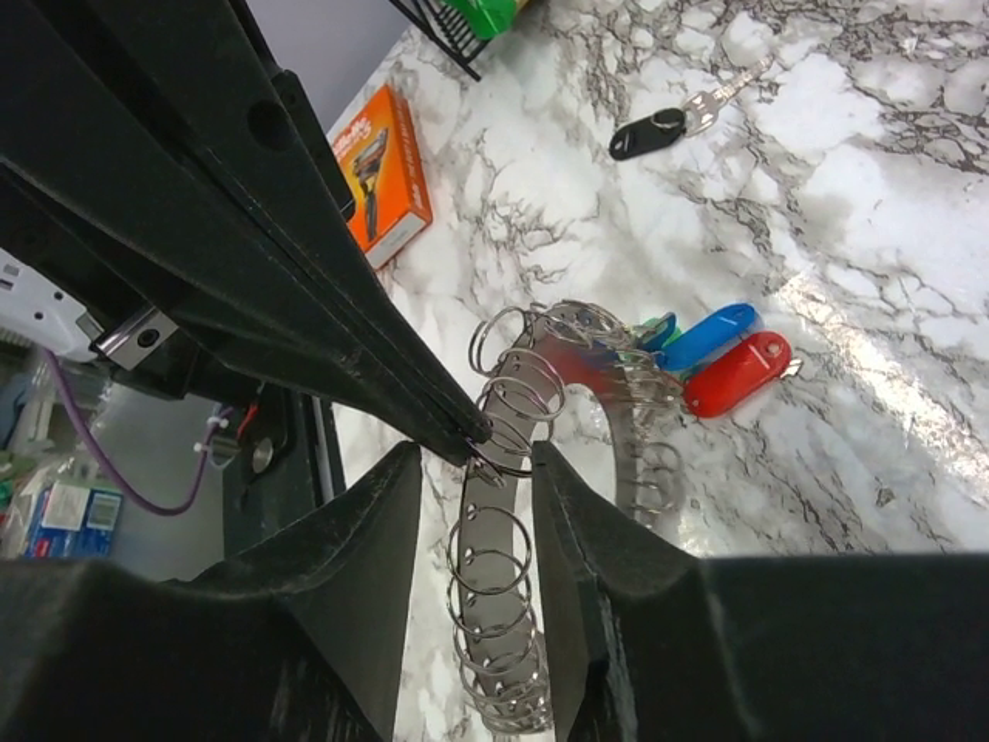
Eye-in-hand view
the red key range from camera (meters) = 0.247
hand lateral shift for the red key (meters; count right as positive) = +0.113
